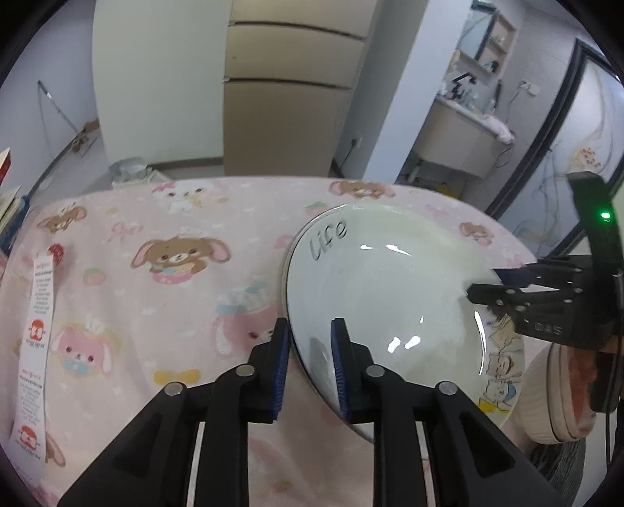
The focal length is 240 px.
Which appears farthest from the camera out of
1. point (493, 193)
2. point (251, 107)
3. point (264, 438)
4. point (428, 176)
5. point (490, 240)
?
point (428, 176)

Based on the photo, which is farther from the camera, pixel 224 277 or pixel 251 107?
pixel 251 107

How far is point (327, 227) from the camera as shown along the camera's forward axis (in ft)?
0.59

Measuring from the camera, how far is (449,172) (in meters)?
1.86

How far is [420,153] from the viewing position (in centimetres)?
126.0

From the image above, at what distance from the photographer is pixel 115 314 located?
14.2 cm

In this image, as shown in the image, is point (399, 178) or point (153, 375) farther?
point (399, 178)

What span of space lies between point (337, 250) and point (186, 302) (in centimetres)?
12.6

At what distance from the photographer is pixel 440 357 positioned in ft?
0.53

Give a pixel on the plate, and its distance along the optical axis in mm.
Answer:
[382,289], 187 mm

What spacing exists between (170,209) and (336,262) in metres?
0.18

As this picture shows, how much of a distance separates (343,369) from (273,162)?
1.09m

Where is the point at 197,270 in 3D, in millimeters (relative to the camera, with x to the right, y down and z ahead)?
(-95, 6, 185)

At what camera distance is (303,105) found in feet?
2.70

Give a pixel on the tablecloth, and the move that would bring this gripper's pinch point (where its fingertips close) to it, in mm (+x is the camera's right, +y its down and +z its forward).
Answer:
[155,273], offset (-133, -26, 43)

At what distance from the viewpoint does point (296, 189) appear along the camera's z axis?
0.27m

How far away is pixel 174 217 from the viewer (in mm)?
214

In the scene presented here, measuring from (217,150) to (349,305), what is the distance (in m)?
1.60

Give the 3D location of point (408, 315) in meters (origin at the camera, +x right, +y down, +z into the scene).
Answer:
(0.079, 0.043, 0.180)
